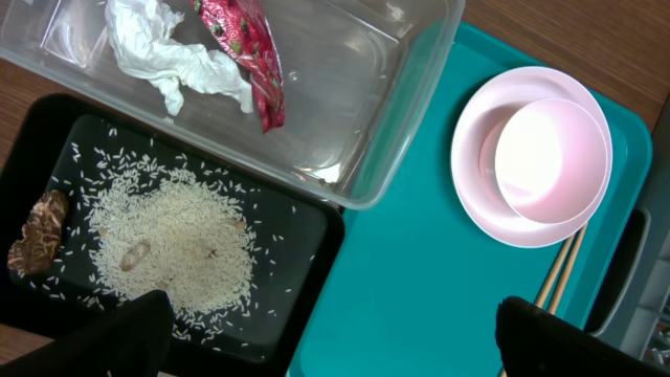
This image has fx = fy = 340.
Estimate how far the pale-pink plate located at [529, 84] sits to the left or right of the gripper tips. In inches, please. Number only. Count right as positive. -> 7.9
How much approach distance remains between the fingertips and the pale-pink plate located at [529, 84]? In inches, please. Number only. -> 11.5
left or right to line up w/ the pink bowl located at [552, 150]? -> right
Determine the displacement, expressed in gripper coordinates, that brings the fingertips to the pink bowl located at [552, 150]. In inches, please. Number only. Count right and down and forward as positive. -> (9.1, 2.0, 10.8)
